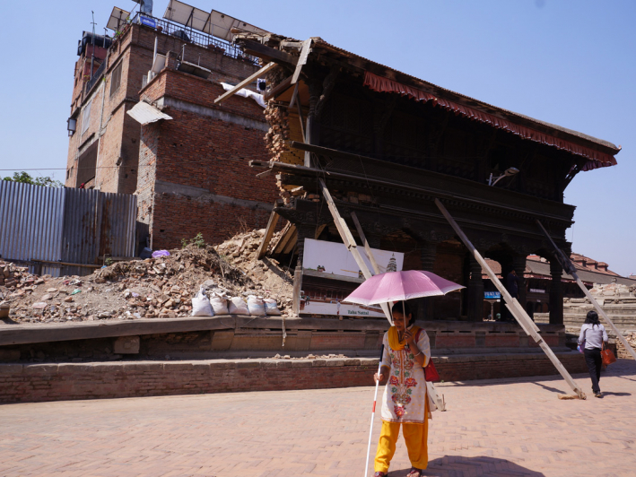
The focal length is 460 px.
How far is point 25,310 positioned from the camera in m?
8.57

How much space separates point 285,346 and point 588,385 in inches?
296

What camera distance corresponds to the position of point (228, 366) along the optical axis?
27.9 feet

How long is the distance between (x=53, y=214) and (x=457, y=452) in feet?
38.7

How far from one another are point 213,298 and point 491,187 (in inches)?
353

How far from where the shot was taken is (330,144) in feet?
37.5

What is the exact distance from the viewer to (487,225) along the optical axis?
44.4ft

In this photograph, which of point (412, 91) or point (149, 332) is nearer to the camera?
point (149, 332)

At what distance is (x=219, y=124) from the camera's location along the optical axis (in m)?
16.0

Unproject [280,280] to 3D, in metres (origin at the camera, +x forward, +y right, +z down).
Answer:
(12.53, -1.02, 1.13)

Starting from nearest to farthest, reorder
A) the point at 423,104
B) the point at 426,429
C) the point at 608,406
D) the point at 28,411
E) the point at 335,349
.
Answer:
the point at 426,429 < the point at 28,411 < the point at 608,406 < the point at 335,349 < the point at 423,104

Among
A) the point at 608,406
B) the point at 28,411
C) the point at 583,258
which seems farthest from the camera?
the point at 583,258

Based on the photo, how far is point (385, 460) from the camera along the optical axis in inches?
163

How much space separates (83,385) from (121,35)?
19006mm

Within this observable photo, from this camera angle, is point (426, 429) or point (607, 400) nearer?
point (426, 429)

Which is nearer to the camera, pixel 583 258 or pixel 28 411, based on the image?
pixel 28 411

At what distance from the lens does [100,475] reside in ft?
13.3

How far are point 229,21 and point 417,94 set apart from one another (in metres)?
17.4

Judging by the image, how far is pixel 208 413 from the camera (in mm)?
6702

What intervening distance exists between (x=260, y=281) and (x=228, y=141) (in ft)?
20.1

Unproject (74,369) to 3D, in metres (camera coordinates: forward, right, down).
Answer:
(7.43, -3.87, 2.10)

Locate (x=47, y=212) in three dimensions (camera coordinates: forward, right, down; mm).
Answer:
(12433, -7194, -682)

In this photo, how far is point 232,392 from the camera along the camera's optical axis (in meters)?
8.55
